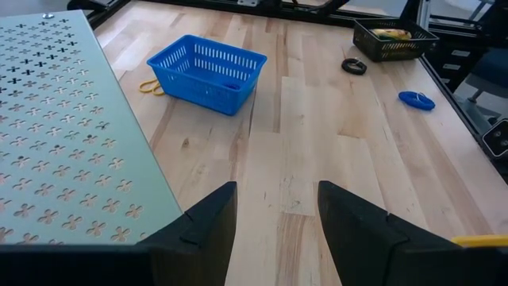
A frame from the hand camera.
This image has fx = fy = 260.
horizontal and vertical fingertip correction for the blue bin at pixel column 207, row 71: Left by 9.8 cm, up by 2.4 cm.
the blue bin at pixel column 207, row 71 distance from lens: 45.4 cm.
